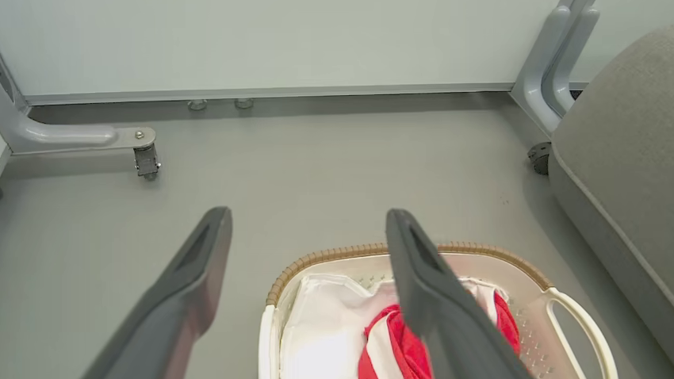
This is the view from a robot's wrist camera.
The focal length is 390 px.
Which one is farther, camera-wise: the spot at x=453, y=307 or the spot at x=384, y=36?
Answer:
The spot at x=384, y=36.
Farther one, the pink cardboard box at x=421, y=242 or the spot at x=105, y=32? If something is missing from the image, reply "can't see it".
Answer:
can't see it
